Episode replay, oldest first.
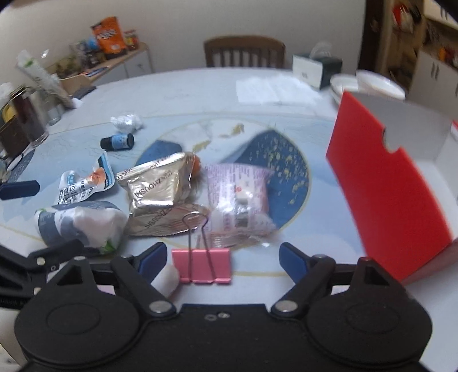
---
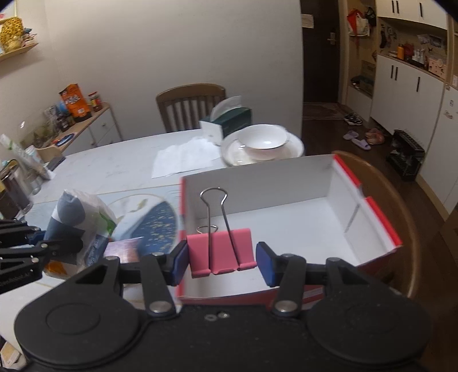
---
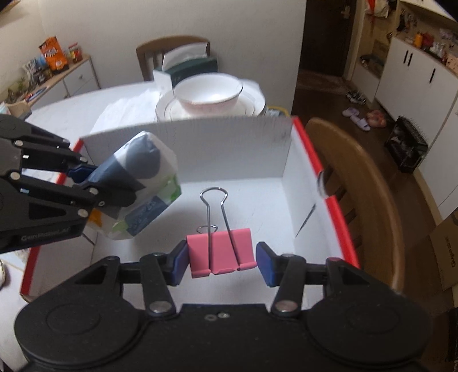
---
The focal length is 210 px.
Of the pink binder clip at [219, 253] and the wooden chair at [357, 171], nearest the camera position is the pink binder clip.
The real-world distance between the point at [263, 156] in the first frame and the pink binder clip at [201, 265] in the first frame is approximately 178 millimeters.
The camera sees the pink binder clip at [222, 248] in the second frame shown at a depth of 146 millimeters.
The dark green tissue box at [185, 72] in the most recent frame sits 437 millimeters from the camera.
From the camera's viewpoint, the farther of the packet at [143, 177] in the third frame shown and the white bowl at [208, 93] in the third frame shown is the white bowl.
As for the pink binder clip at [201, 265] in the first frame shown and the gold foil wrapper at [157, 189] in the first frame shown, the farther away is the gold foil wrapper.
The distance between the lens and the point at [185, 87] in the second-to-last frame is 1167 millimeters.
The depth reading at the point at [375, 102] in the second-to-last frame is 1830 millimeters.
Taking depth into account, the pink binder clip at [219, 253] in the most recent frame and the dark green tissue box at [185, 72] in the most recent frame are 450 millimeters apart.
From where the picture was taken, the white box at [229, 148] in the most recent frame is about 269 millimeters away.
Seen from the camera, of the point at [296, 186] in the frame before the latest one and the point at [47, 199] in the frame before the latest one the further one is the point at [47, 199] in the frame before the latest one.
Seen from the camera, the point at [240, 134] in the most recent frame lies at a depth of 252 millimeters.
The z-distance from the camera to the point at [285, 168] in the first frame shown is 279 millimeters.
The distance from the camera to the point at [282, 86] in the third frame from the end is 444 millimeters.
